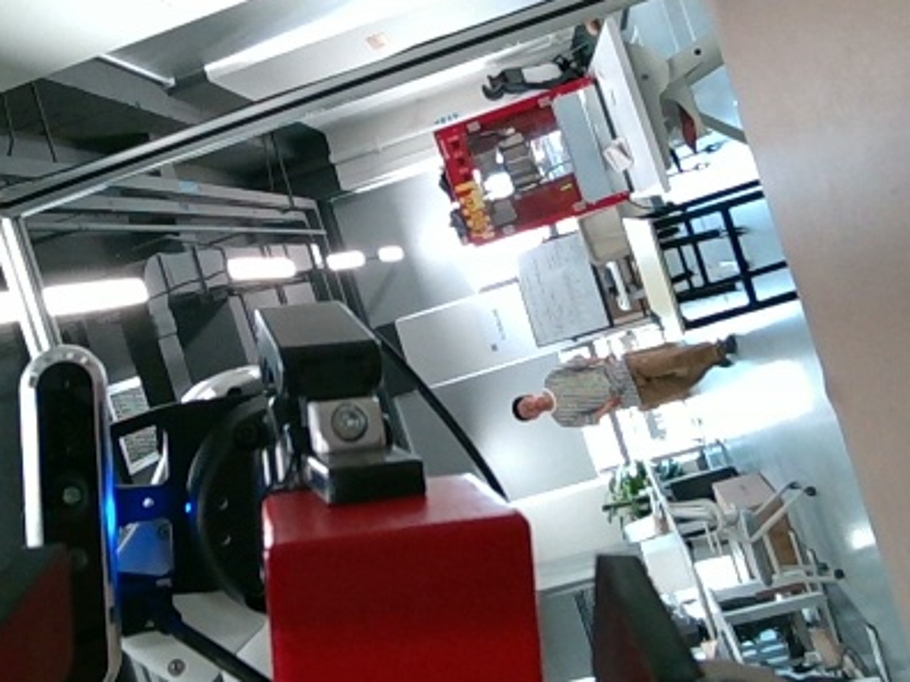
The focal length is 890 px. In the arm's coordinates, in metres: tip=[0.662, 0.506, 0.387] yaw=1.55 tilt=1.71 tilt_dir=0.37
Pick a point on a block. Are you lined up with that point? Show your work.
Block: at (405, 637)
Where the gripper would land if lowered straight down: right of the picture
Error right in the picture ≈ 0.032 m, ignoring height (the point only appears left of the landing spot because of the viewpoint)
Error up in the picture ≈ -0.008 m
Picture right, in the arm's axes = (cos(yaw), sin(yaw)) = (cos(1.55), sin(1.55)) = (0.021, 1.000)
Picture up, in the arm's axes = (-sin(yaw), cos(yaw)) = (-1.000, 0.021)
Move = error right · picture right + error up · picture up = 0.032 · (0.021, 1.000) + (-0.008) · (-1.000, 0.021) = (0.009, 0.032) m
New position = tip + move = (0.662, 0.506) + (0.009, 0.032) = (0.671, 0.538) m
Length of the move = √(0.009² + 0.032²) = 0.033 m
Lined up (within 0.02 m)? 0.033 ≥ 0.02, so no
